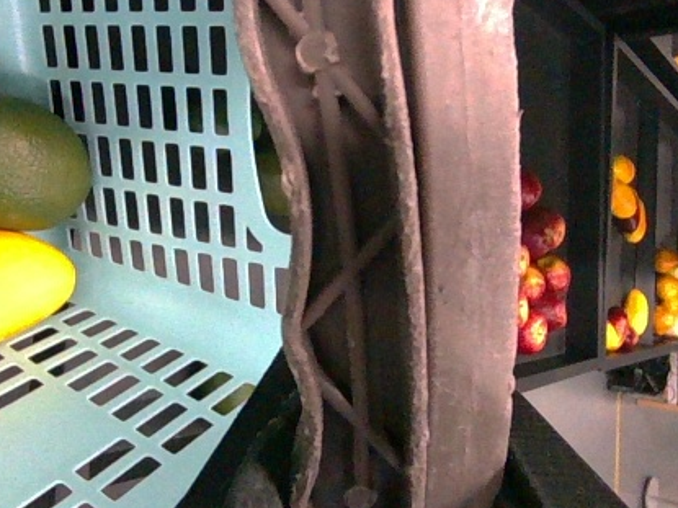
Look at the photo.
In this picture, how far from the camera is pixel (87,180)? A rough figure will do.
31 centimetres
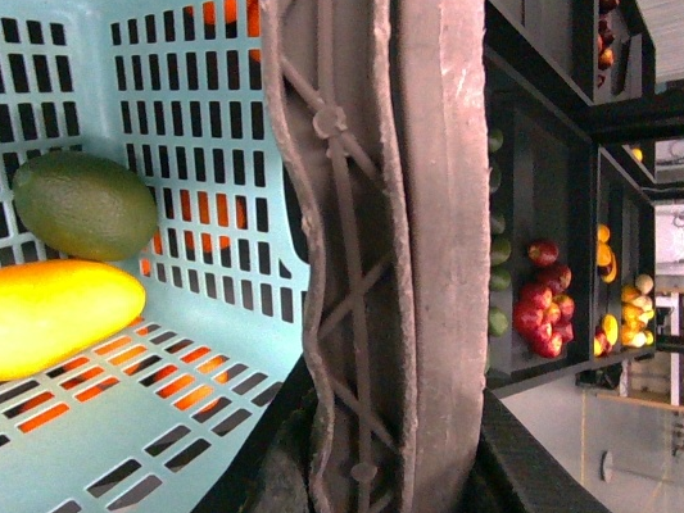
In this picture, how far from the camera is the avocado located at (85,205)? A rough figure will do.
28 centimetres
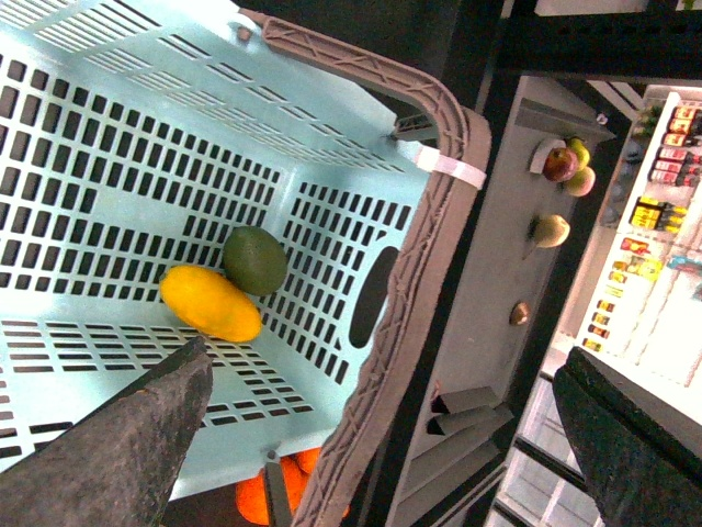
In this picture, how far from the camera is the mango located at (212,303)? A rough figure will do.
42 centimetres
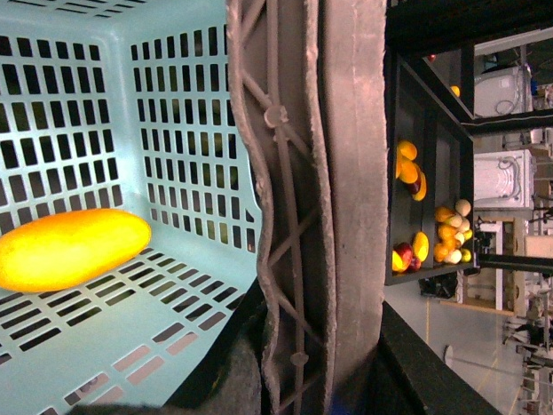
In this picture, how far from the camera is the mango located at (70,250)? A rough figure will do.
28 centimetres
